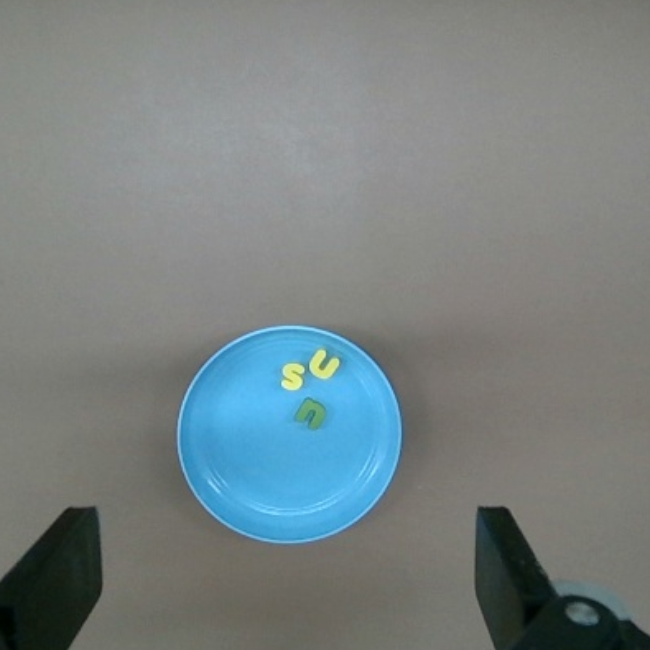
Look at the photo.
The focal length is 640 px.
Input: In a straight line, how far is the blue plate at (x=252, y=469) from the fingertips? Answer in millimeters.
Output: 437 mm
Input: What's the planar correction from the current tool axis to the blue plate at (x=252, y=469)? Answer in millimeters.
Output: left: 62 mm / down: 148 mm
